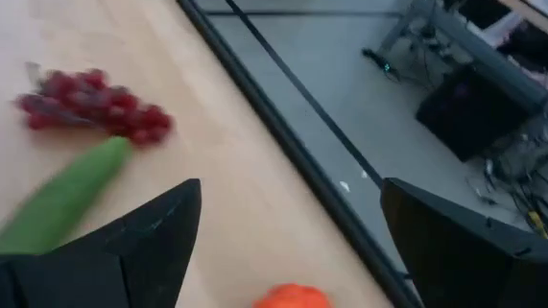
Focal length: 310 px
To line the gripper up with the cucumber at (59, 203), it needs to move 0.162 m left.
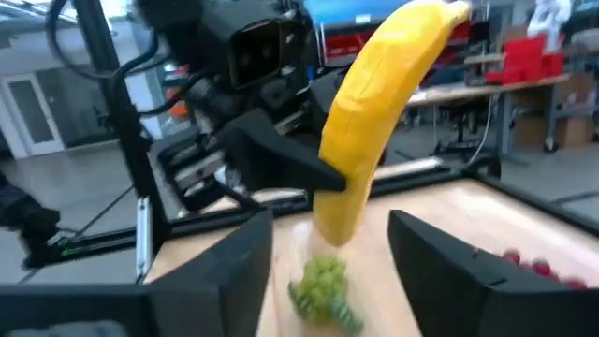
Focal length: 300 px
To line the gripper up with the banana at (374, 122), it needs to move 0.027 m right.
